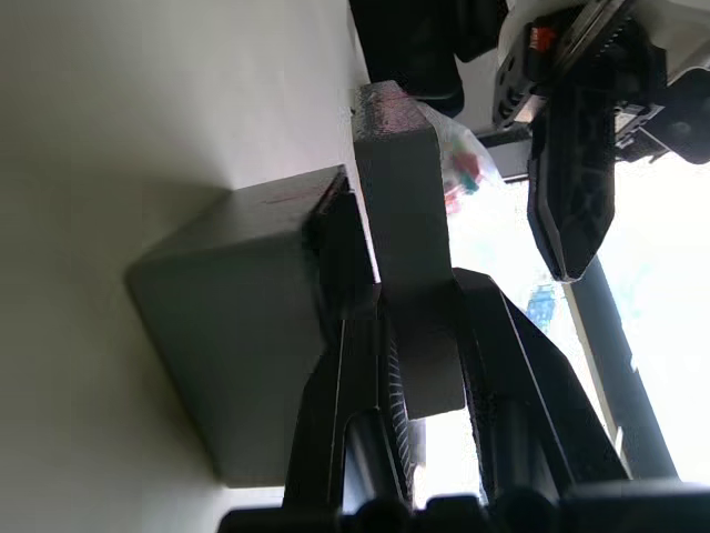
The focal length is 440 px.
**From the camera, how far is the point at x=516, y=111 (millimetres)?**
166 mm

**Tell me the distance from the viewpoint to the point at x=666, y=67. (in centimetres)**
16.4 cm

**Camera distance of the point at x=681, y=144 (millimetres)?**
176 mm

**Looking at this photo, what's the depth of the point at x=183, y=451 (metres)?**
0.110 m

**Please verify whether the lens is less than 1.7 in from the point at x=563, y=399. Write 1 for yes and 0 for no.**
0

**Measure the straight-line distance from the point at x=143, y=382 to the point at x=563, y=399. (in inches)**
3.4 in

